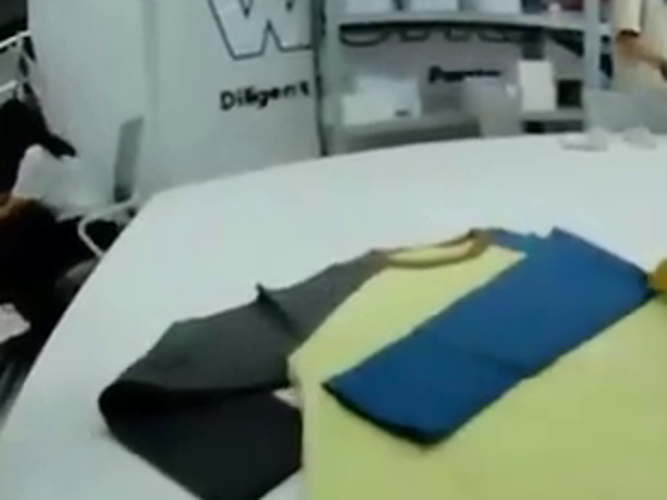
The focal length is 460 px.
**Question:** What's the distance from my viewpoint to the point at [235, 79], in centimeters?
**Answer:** 257.6 cm

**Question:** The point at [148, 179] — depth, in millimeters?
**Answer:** 2579 mm

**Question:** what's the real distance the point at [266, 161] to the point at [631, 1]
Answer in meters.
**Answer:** 2.100 m

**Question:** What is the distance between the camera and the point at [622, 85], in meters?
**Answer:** 1.421 m

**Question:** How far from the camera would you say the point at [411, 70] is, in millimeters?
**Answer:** 2762 mm

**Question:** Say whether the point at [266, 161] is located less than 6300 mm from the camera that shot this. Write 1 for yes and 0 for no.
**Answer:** 1

